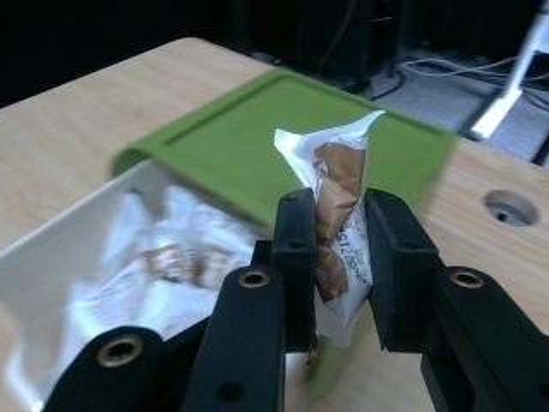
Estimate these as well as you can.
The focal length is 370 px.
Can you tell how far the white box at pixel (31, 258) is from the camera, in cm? Approximately 18.4 centimetres.
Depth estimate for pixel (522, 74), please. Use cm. I'd say 152.9 centimetres.
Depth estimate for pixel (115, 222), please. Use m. Roughly 0.208 metres from the viewpoint.
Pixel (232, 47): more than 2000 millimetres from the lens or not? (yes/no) No
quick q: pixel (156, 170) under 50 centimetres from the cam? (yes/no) Yes
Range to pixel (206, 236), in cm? The camera is 20.7 centimetres from pixel (206, 236).
